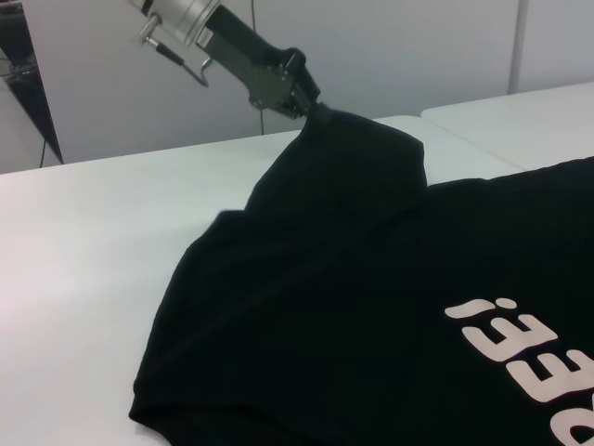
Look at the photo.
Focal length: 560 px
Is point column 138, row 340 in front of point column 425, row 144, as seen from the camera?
Yes
